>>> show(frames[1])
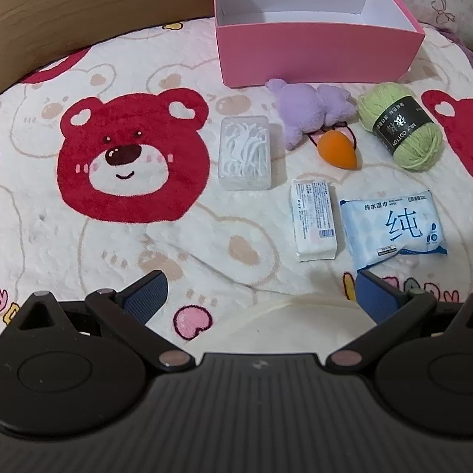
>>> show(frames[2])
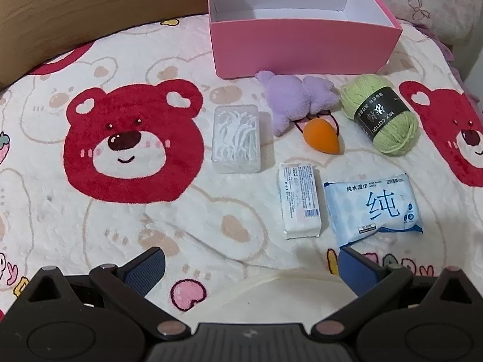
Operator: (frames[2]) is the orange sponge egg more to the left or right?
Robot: right
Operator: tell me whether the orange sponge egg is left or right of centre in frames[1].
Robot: right
